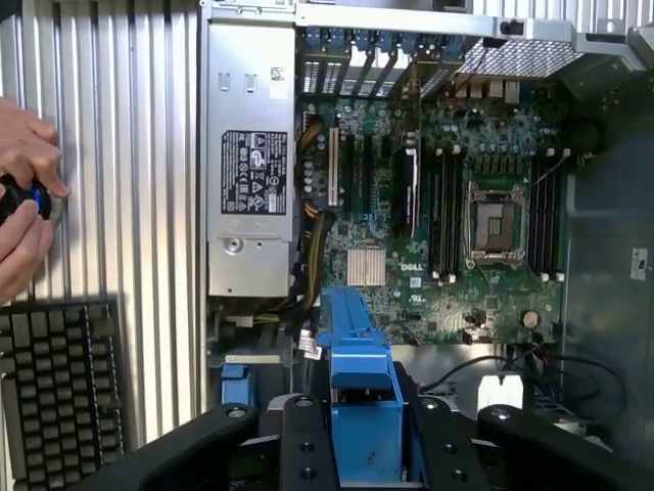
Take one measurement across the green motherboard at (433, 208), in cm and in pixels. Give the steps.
True size: about 28.8 cm
Endpoints: (433, 100), (435, 343)
Size in pixels = sqrt((435 - 433)^2 + (343 - 100)^2) = 243 px
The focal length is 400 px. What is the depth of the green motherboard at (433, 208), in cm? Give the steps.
Distance = focal length * true size / size in pixels = 400 * 28.8 / 243 = 47.4 cm
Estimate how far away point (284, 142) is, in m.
0.312
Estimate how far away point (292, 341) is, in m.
0.407
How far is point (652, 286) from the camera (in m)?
0.367
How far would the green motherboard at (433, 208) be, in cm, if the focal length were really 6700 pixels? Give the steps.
Distance = focal length * true size / size in pixels = 6700 * 28.8 / 243 = 794.1 cm
